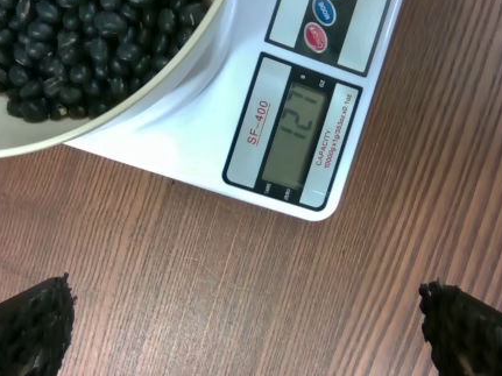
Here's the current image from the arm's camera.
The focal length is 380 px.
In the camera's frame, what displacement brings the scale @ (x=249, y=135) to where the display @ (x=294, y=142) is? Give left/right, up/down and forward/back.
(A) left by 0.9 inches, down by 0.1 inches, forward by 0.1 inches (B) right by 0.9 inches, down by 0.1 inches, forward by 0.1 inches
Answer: B
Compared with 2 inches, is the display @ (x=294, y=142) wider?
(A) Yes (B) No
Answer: B
